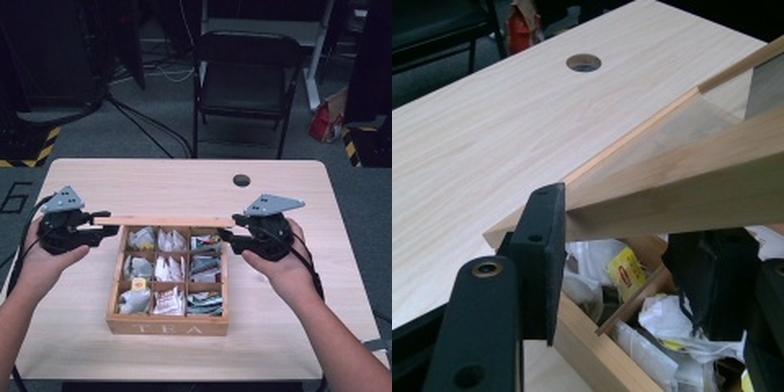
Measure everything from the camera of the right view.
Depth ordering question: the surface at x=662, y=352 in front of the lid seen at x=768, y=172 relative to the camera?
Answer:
Nope.
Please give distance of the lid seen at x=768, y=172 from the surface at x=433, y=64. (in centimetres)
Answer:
Around 181.0 cm.
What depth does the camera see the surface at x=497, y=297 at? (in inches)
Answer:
Around 2.4 in.
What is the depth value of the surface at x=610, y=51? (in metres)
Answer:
Around 0.518 m.
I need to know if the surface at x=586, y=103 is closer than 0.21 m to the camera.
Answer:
Nope.
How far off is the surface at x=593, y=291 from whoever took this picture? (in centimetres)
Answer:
Around 20.3 cm.
